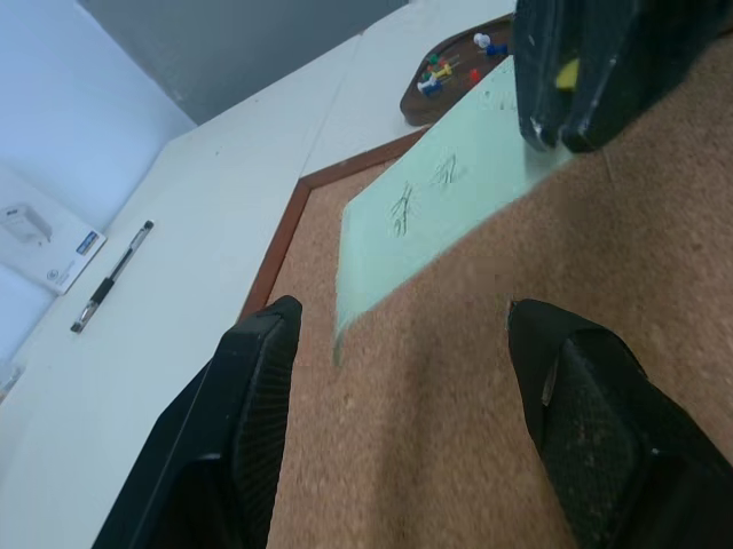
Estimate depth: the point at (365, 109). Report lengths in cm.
37.5cm
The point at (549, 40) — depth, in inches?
2.6in
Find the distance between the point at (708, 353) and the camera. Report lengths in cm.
12.1cm
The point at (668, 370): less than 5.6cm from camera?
No
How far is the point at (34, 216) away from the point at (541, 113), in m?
0.647m
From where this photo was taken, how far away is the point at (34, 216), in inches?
21.4in
